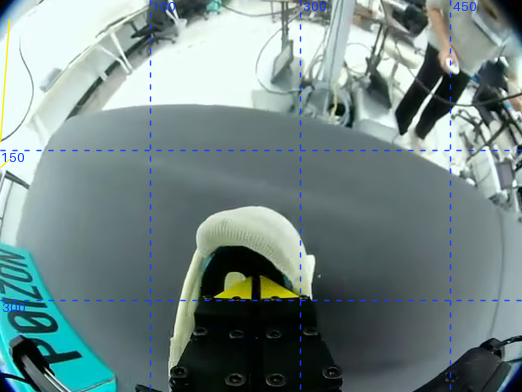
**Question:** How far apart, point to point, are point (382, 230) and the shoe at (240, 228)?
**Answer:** 157 mm.

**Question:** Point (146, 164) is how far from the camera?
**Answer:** 232 mm.

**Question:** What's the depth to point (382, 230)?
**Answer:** 180 mm.

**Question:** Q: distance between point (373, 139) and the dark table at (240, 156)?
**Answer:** 177 mm.

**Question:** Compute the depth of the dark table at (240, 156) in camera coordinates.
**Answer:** 224 mm.

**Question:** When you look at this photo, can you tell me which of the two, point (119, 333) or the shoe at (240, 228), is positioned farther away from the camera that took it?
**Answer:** Point (119, 333).

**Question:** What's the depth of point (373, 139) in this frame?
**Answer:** 224 mm.

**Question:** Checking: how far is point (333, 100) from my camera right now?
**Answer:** 880 mm.

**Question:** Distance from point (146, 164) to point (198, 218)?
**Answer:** 117 mm.

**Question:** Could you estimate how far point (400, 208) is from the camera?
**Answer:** 187 mm.

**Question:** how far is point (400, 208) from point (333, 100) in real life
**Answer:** 886 mm.

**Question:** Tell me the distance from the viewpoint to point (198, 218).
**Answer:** 199 mm.

